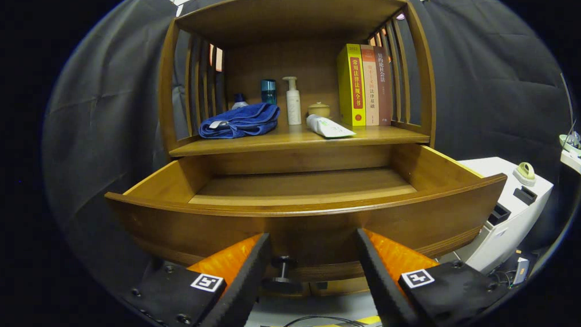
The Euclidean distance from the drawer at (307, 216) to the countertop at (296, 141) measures 0.231 metres.
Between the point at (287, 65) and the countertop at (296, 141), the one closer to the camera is the countertop at (296, 141).
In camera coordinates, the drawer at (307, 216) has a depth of 0.137 metres.
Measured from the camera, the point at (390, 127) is 0.441 metres away.
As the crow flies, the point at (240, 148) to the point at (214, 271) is 0.299 metres.
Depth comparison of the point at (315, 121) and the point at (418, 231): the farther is the point at (315, 121).
